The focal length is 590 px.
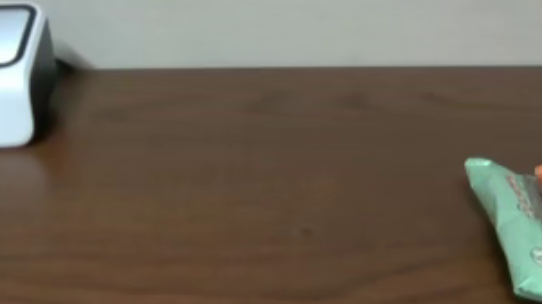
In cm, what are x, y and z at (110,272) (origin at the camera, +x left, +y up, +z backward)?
(9.8, -7.4, -35.5)

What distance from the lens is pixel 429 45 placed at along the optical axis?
61.9 centimetres

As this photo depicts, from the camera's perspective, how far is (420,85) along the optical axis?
58.9 centimetres

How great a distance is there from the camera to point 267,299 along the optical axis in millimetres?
337

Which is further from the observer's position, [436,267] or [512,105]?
[512,105]

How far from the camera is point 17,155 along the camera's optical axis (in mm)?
470

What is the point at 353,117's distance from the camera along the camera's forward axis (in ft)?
1.74

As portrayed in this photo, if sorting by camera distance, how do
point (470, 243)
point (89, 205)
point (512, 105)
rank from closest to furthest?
point (470, 243) → point (89, 205) → point (512, 105)

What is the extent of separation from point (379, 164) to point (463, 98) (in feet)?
0.52

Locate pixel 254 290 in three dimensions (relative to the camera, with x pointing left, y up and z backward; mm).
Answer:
(10, -82, -343)

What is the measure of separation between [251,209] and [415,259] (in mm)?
116

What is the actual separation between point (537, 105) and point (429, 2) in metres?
0.15

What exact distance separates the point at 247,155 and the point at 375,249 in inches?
5.61

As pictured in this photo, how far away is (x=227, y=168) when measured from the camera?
45.7 centimetres

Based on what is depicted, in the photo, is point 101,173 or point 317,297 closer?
point 317,297

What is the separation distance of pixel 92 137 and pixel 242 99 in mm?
145

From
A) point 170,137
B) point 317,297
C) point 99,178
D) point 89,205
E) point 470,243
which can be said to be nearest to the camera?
point 317,297

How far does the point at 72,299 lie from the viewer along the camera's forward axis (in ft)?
1.10

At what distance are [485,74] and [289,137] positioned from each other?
0.25m

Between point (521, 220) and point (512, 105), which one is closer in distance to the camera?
point (521, 220)

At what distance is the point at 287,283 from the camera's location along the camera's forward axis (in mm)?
349

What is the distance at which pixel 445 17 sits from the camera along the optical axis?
23.78 inches

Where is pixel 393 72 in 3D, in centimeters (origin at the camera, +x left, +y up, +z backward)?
(-12.8, 8.3, -61.5)
